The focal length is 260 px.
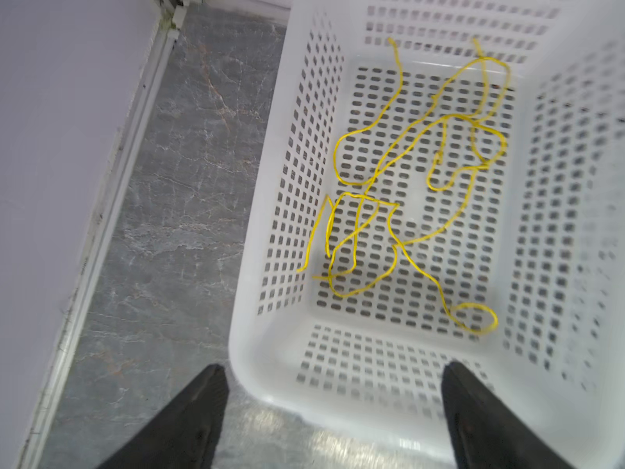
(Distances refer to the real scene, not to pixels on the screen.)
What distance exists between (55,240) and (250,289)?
0.28 m

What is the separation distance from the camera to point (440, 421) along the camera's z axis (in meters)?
0.18

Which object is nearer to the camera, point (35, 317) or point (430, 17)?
point (430, 17)

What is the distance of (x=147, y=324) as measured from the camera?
1.040ft

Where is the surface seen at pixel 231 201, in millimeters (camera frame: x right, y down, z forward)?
(-92, -36, 309)

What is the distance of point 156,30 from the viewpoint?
370mm

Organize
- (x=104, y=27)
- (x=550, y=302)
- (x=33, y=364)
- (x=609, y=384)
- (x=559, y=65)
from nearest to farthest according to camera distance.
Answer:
(x=609, y=384)
(x=550, y=302)
(x=559, y=65)
(x=104, y=27)
(x=33, y=364)

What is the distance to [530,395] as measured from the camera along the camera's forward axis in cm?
18.6

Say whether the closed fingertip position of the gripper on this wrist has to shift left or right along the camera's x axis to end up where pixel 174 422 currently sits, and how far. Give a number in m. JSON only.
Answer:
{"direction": "left", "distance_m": 0.041}

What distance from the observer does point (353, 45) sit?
258 mm

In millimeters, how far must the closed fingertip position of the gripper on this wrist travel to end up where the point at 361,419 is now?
123

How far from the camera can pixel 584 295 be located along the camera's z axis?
0.555ft

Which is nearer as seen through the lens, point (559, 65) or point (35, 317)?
point (559, 65)

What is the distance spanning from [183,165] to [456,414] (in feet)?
1.10

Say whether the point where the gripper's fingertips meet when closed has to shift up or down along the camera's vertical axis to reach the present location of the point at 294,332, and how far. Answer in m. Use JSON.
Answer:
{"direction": "down", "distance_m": 0.038}

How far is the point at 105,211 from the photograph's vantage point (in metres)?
0.35

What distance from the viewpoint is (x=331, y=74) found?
252 millimetres

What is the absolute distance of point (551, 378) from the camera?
176 mm

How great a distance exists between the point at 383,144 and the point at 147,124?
282mm

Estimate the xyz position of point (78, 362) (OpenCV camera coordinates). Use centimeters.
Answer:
(-27.1, 13.9, 32.8)

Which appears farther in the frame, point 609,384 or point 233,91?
point 233,91

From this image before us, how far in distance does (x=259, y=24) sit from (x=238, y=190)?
0.19m

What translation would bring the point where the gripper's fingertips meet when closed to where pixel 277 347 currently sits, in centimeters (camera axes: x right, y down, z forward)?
(-3.5, 4.1, 13.8)

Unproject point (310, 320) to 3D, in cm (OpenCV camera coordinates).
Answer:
(-0.1, 8.5, 28.1)

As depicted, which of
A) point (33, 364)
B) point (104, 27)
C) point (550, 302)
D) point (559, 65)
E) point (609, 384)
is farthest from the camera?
point (33, 364)

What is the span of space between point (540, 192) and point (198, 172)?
351 mm

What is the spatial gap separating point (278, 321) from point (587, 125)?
30.0cm
